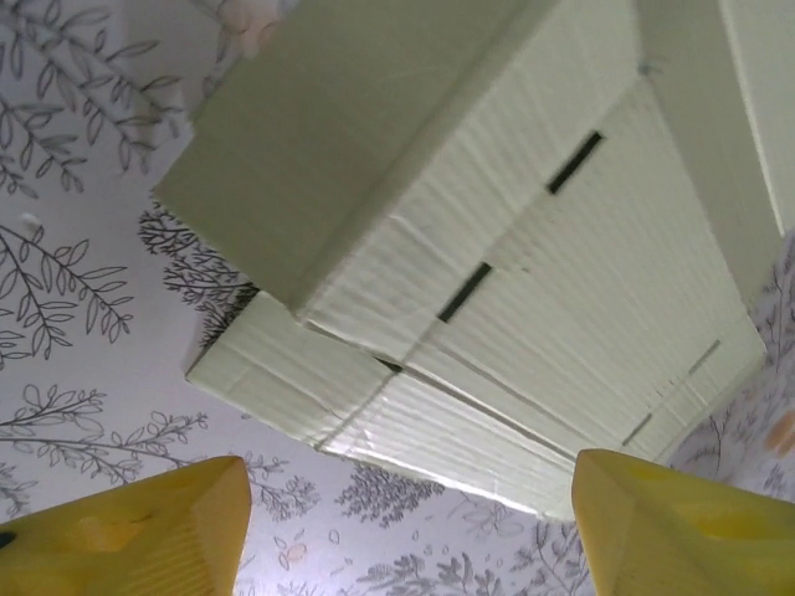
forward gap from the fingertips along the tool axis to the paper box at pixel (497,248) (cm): 5.3
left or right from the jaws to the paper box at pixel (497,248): right
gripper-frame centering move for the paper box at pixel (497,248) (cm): right 2.3, up 2.7
